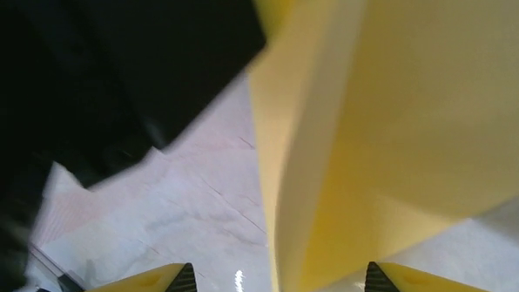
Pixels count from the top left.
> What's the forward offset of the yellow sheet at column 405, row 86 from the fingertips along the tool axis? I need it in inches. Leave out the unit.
1.2
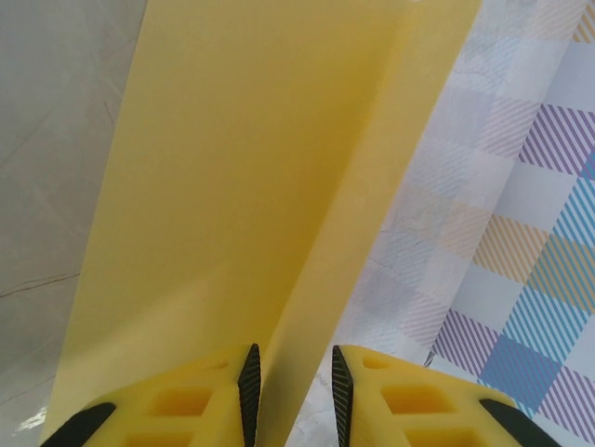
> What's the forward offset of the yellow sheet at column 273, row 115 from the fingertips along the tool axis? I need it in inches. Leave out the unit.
1.8
